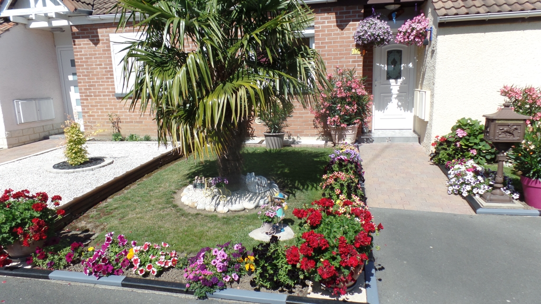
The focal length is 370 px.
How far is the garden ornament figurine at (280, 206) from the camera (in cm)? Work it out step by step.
Endpoints: (276, 193), (283, 218)
Physical span ≈ 34.1 cm
Apparent span = √((283 - 276)² + (218 - 193)²) = 26 px
Depth = focal length · physical span / apparent span = 370 · 34.1 / 26 = 485.3 cm
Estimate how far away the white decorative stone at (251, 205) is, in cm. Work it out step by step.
Endpoints: (242, 203), (257, 202)
Physical span ≈ 22.6 cm
Apparent span = √((257 - 242)² + (203 - 202)²) = 15 px
Depth = focal length · physical span / apparent span = 370 · 22.6 / 15 = 557.5 cm
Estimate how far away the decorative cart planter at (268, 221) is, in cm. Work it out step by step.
Endpoints: (268, 204), (266, 234)
Physical span ≈ 35.9 cm
Apparent span = √((268 - 266)² + (234 - 204)²) = 30 px
Depth = focal length · physical span / apparent span = 370 · 35.9 / 30 = 442.8 cm
